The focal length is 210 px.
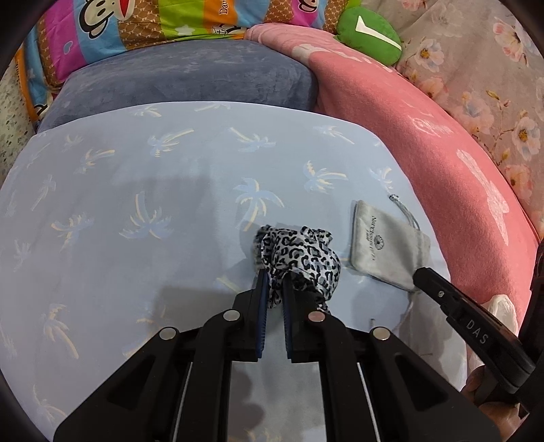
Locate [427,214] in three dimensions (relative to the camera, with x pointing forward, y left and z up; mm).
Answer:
(321, -285, 15)

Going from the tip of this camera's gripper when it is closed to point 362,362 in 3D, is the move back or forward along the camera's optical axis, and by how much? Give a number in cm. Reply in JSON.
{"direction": "back", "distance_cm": 6.9}

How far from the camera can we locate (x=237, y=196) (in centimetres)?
16.9

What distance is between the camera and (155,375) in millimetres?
43

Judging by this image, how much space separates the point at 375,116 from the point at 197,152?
1.187 ft

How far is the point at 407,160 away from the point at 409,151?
2.0 cm

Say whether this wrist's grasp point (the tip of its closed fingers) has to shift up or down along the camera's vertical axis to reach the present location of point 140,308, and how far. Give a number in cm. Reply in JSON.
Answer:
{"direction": "down", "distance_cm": 2.2}

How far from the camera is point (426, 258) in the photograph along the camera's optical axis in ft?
0.57

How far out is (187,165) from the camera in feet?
0.57

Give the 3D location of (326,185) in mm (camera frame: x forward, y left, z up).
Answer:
(200, -49, 36)

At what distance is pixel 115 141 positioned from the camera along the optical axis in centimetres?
17.1

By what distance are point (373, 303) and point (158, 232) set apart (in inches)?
6.88

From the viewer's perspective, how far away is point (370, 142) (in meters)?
0.28

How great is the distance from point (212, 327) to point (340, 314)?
103 millimetres

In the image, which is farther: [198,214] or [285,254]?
[198,214]

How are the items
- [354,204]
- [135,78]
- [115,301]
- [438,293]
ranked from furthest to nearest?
1. [135,78]
2. [354,204]
3. [438,293]
4. [115,301]

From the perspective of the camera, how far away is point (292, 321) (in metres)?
0.08

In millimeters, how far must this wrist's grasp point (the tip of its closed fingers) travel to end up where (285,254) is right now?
20

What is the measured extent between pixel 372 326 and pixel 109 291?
7.73 inches

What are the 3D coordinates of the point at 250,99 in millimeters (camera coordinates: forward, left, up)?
(429, 61, 288)

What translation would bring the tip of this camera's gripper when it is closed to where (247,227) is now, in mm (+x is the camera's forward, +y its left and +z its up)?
(26, 22, 31)

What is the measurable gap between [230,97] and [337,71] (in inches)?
10.41

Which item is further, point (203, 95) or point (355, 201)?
point (203, 95)

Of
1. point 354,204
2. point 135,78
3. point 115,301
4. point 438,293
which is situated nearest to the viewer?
point 115,301

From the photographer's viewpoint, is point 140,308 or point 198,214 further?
point 198,214

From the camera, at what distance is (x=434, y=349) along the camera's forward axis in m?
0.13

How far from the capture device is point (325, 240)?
5.47 inches
